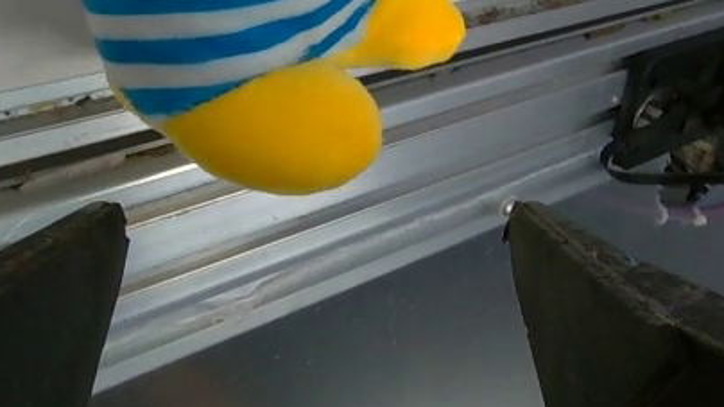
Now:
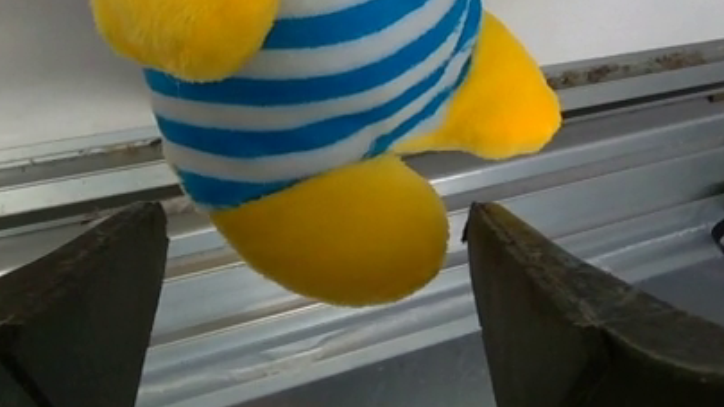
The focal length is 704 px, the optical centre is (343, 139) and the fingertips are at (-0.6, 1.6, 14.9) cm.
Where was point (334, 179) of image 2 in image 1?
[276, 79]
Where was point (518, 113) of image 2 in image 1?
[430, 24]
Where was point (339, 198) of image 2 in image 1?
[282, 95]
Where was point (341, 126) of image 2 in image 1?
[279, 30]
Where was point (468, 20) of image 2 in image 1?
out of view
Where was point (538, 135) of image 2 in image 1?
[448, 43]
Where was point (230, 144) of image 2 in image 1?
[178, 52]
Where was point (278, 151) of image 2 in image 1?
[224, 54]
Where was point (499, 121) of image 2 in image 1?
[414, 31]
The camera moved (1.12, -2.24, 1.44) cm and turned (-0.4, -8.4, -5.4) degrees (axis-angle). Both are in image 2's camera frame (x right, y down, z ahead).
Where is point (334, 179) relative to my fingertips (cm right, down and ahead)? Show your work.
Match in image 1: (276, 79)
Lens distortion: small
With the camera's turn undone = (276, 79) rotated by (0.4, 8.4, 5.4) degrees = (385, 73)
Disparity in y = 73 - 179 = -106 px
Pixels from centre = 73 - 139 = -66 px
Depth = (focal length * move down - pixels from centre * move ahead) / disparity = (704 * (-2.24) - (-66) * 1.44) / (-106) = (-1576.96 - (-95.04)) / (-106) = -1481.92 / (-106) = 14.0 cm
Right of the camera = (x - centre x) * depth / focal length = (334 - 343) * 14.0 / 704 = -0.2 cm
Down from the camera = (y - centre y) * depth / focal length = (179 - 139) * 14.0 / 704 = 0.8 cm
From the fingertips = (right, down, depth) - fingertips = (-0.2, 0.8, 14.0) - (-0.6, 1.6, 14.9) = (0.4, -0.8, -0.9) cm
Would closing now pinch that exact spot? maybe
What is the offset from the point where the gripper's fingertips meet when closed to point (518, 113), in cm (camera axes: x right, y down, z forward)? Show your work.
Match in image 1: (430, 24)
Lens distortion: small
With the camera's turn undone = (430, 24) rotated by (0.4, 8.4, 5.4) degrees = (549, 29)
Disparity in y = 29 - 113 = -84 px
Pixels from centre = 29 - 139 = -110 px
Depth = (focal length * move down - pixels from centre * move ahead) / disparity = (704 * (-2.24) - (-110) * 1.44) / (-84) = (-1576.96 - (-158.4)) / (-84) = -1418.56 / (-84) = 16.9 cm
Right of the camera = (x - centre x) * depth / focal length = (518 - 343) * 16.9 / 704 = 4.2 cm
Down from the camera = (y - centre y) * depth / focal length = (113 - 139) * 16.9 / 704 = -0.6 cm
From the fingertips = (right, down, depth) - fingertips = (4.2, -0.6, 16.9) - (-0.6, 1.6, 14.9) = (4.8, -2.2, 2.0) cm
Would closing now pinch that exact spot? no
